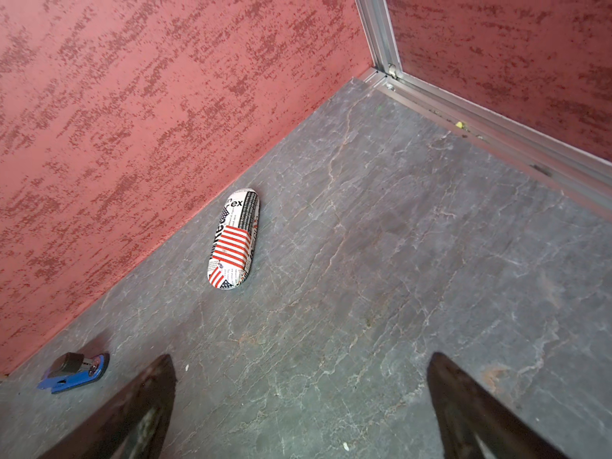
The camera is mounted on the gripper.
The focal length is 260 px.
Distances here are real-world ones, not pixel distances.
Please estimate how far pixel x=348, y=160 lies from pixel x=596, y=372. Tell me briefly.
Just about 304 mm.

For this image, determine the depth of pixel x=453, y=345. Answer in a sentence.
Its depth is about 220 mm.

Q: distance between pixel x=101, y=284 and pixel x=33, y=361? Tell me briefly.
Approximately 236 mm.

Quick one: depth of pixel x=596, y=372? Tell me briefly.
Close to 177 mm.

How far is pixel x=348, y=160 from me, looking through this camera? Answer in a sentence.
I'd estimate 383 mm.

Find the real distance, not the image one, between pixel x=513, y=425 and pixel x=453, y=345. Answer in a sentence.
It comes to 176 mm.

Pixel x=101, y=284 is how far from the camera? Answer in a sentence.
I'd say 587 mm.

